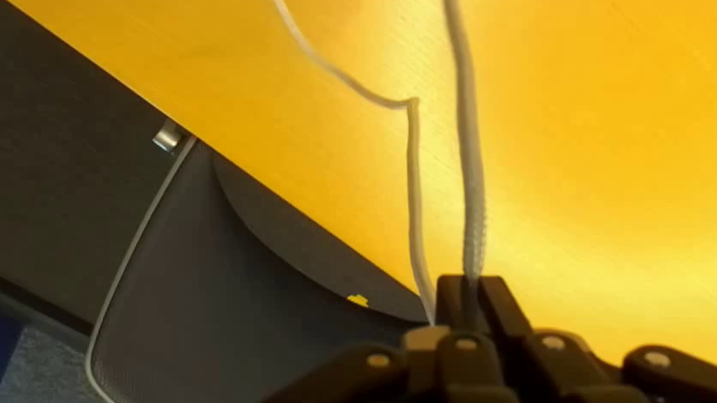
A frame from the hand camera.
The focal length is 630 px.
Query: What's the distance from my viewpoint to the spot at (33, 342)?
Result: 7.3 ft
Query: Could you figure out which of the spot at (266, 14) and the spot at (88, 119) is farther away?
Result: the spot at (88, 119)
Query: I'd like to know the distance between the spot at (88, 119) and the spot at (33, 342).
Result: 3.4 ft
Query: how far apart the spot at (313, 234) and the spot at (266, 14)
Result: 0.9 ft
